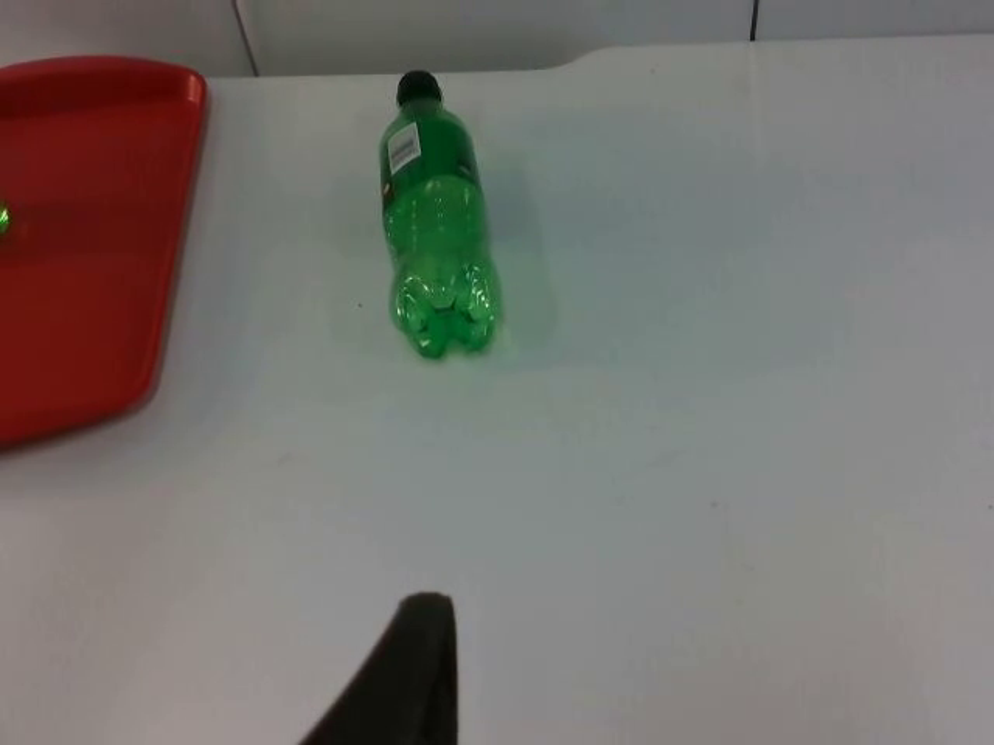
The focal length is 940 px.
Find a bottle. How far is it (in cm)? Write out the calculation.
Location: (446, 291)
Opposite edges: (384, 220), (483, 206)
Apparent size = sqrt((483 - 384)^2 + (220 - 206)^2) = 100 px
True size ≈ 5.9 cm
Distance from the camera = focal length * true size / apparent size = 940 * 5.9 / 100 = 55.5 cm
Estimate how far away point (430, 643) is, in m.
0.099
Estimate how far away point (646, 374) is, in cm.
51.6
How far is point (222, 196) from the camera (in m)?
0.660
